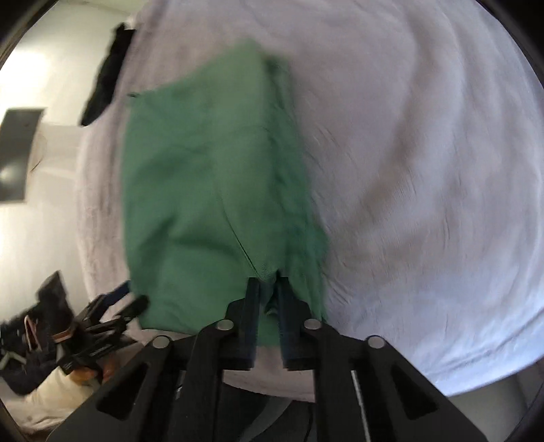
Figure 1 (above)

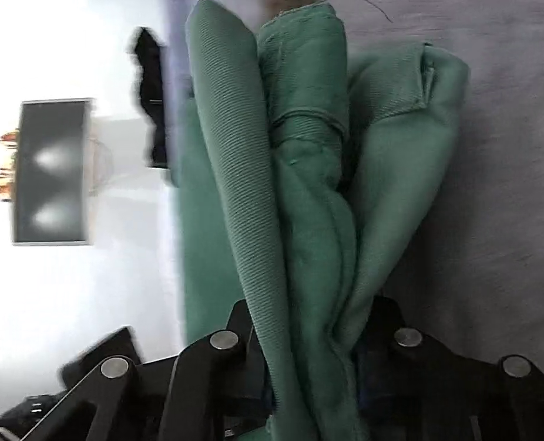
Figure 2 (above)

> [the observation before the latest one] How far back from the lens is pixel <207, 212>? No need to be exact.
The depth of pixel <207, 212> is 17 centimeters.
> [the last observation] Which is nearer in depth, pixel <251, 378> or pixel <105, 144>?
Measured from the camera, the closer of pixel <251, 378> and pixel <105, 144> is pixel <251, 378>.
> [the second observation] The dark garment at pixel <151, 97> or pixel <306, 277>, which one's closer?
Of the two, pixel <306, 277> and the dark garment at pixel <151, 97>, the one nearest the camera is pixel <306, 277>.
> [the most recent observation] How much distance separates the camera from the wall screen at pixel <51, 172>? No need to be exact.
Along the camera's viewing axis, the wall screen at pixel <51, 172> is 155 centimeters out.
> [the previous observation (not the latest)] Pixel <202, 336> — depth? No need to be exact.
The depth of pixel <202, 336> is 7 centimeters.
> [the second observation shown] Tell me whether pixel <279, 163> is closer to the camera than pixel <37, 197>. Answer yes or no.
Yes
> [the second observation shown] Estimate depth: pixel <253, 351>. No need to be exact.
The distance between the camera and pixel <253, 351> comes out to 8 centimeters.
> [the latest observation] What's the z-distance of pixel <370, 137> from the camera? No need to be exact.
Pixel <370, 137> sits 9 centimeters from the camera.
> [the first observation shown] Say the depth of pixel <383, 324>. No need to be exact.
Relative to the camera, pixel <383, 324> sits at a depth of 12 centimeters.
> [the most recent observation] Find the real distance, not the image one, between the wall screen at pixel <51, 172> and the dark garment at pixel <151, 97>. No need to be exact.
The actual distance between the wall screen at pixel <51, 172> and the dark garment at pixel <151, 97> is close to 130 centimeters.
